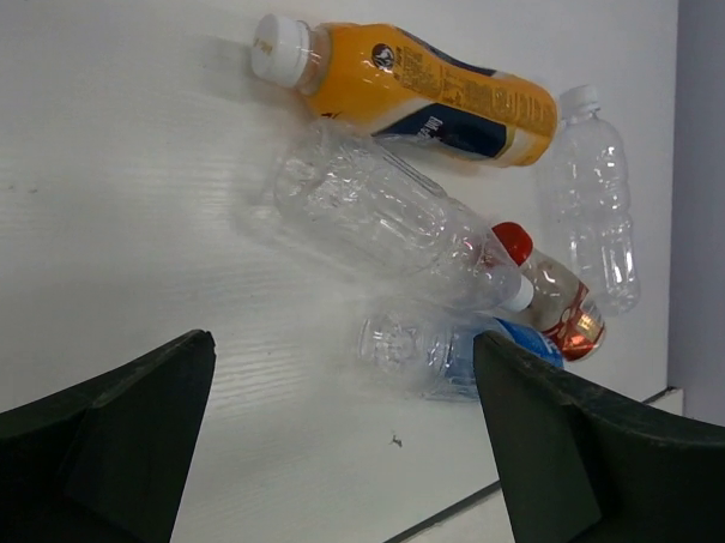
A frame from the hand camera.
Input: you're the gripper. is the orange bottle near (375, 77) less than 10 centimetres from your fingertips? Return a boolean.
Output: false
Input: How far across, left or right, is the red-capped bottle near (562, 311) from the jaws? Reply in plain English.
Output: For the red-capped bottle near (562, 311): 17.3 centimetres to the right.
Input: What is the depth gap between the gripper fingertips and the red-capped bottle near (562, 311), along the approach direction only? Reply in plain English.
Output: 14.7 centimetres.
